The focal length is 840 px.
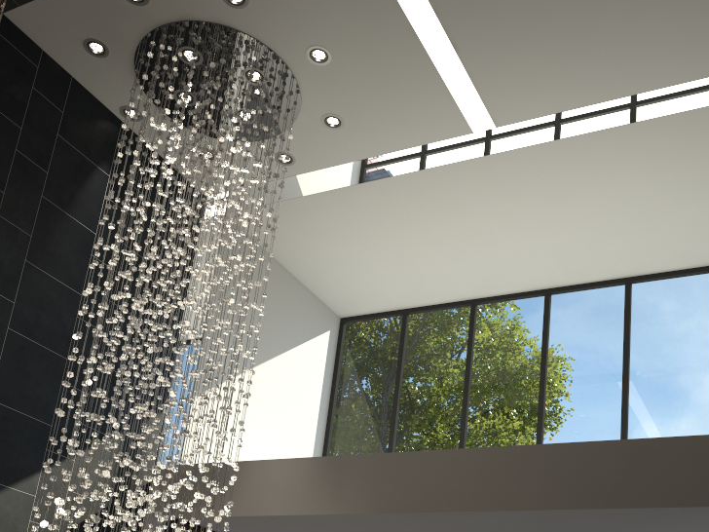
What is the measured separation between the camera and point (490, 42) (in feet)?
21.3

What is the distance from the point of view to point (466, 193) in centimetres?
804

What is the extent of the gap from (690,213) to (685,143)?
986 millimetres

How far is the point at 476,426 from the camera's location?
29.2 feet

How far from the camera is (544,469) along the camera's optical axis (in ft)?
19.1

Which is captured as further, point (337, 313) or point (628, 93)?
point (337, 313)

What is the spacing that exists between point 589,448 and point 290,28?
3698mm

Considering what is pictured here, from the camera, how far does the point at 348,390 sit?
32.7 ft

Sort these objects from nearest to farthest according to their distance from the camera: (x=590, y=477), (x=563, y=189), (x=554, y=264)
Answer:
1. (x=590, y=477)
2. (x=563, y=189)
3. (x=554, y=264)

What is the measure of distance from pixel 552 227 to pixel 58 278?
4.47m

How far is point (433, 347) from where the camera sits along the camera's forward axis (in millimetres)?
9673

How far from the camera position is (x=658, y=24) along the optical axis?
20.2 feet

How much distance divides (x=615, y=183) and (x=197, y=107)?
356 centimetres

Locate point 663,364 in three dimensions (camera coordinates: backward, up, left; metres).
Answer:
(-8.21, -0.94, -3.07)

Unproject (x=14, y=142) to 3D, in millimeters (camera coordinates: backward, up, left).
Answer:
(-6782, 858, 2506)

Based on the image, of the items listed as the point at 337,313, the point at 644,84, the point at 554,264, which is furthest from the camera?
the point at 337,313

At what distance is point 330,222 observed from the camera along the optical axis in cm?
875

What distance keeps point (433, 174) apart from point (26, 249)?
345 centimetres

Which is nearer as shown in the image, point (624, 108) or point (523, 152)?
point (624, 108)

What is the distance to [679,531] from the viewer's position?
5.76 m

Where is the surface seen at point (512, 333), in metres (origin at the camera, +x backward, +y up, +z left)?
(-9.25, -0.72, -1.73)

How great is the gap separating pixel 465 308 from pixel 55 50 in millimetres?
4818

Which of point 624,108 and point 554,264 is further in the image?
point 554,264
